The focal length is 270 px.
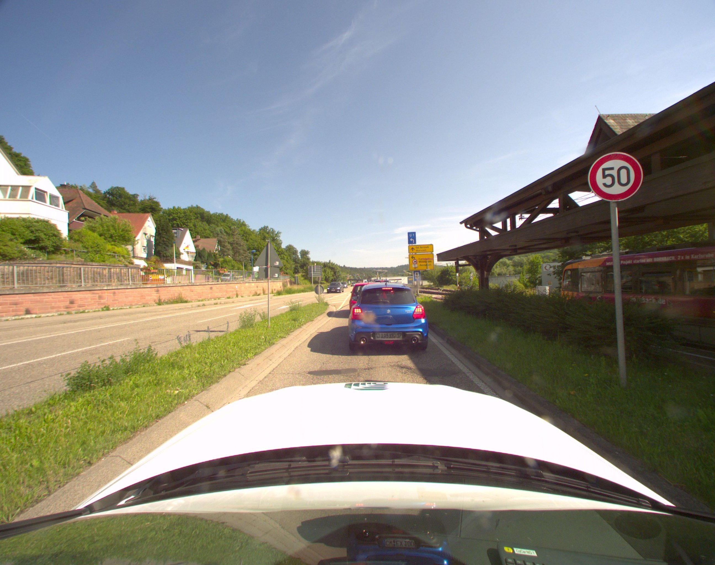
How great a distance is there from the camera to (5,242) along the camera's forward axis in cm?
1550

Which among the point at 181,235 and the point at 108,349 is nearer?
the point at 108,349

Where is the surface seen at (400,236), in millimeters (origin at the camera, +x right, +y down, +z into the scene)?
(2806, -3238, 19576)

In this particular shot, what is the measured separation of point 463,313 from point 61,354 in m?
11.2

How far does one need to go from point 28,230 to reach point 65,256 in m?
2.69

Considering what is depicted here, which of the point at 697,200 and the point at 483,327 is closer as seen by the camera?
the point at 697,200

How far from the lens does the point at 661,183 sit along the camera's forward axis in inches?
157

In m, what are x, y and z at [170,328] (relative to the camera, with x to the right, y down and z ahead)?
(-6.63, 1.63, 9.25)

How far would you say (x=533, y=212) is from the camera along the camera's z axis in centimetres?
939

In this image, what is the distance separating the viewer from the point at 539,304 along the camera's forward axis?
249 inches

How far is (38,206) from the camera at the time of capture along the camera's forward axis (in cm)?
2290

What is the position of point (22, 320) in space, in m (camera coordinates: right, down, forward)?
(-13.91, 1.59, 10.94)

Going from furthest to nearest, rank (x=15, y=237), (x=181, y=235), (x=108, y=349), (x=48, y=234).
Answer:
1. (x=181, y=235)
2. (x=48, y=234)
3. (x=15, y=237)
4. (x=108, y=349)

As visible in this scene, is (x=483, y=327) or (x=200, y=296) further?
(x=200, y=296)

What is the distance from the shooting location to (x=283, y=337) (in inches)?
265

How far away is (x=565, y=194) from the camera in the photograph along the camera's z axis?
356 centimetres

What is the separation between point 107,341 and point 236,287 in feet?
62.4

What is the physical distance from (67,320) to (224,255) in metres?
68.2

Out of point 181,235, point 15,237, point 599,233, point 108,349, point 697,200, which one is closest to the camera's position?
point 697,200

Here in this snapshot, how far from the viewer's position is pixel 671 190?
386 centimetres

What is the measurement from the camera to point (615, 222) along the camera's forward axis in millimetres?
5812

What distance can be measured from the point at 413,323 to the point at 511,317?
341 centimetres

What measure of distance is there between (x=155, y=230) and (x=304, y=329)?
59054 mm
